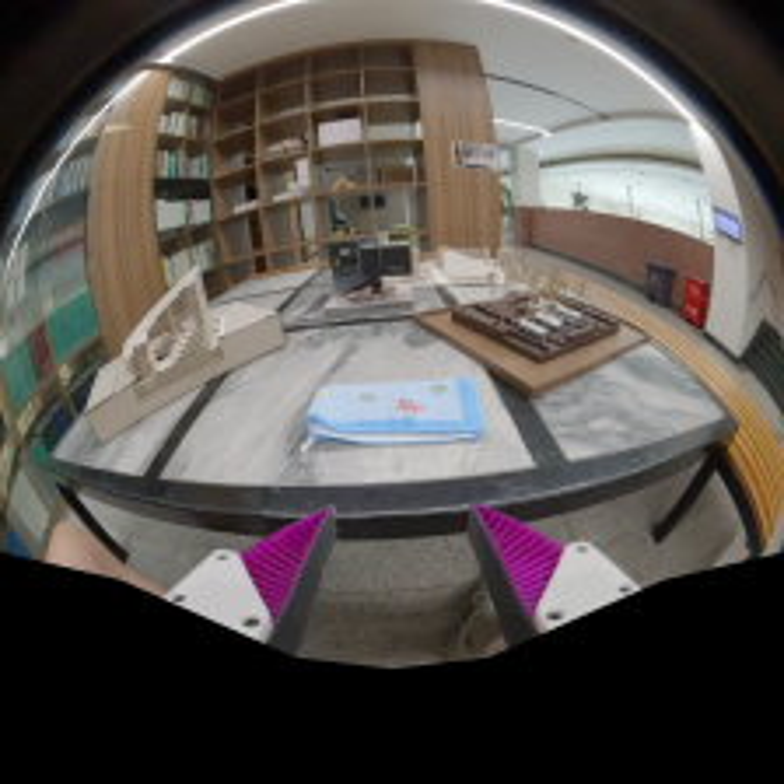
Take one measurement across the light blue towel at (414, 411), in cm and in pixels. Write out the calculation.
Real size ~ 24.8 cm
Edge pixels: (308, 414), (480, 410)
Size in pixels = sqrt((480 - 308)**2 + (414 - 410)**2) = 172 px
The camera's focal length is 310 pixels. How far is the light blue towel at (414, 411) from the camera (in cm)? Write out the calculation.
Depth = focal length * real size / size in pixels = 310 * 24.8 / 172 = 44.7 cm
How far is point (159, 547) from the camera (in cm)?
78.9
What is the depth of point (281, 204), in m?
2.500
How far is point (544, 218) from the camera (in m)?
5.199
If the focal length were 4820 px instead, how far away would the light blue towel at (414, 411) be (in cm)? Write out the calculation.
Depth = focal length * real size / size in pixels = 4820 * 24.8 / 172 = 695.0 cm
